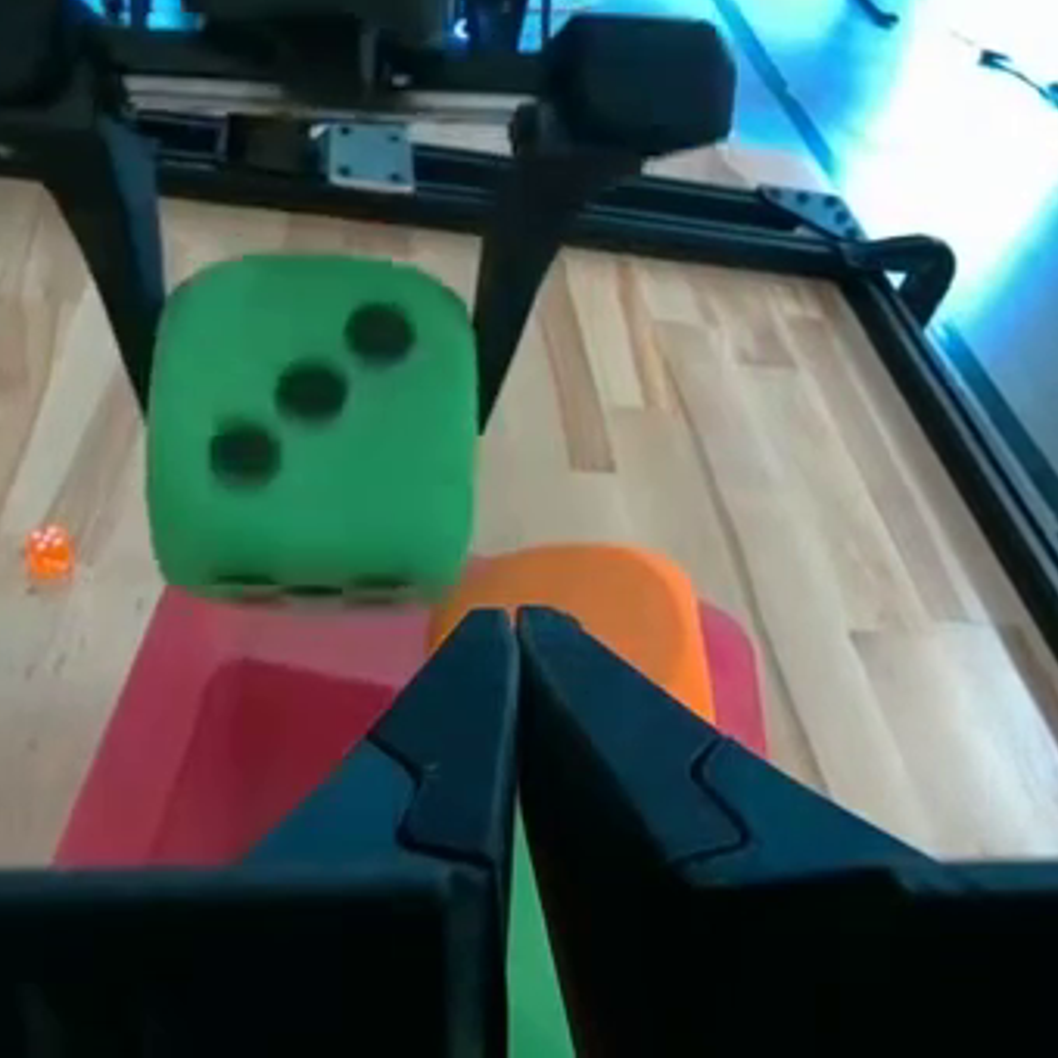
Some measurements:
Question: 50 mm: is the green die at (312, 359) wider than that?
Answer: yes

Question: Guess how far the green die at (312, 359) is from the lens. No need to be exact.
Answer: 24 cm

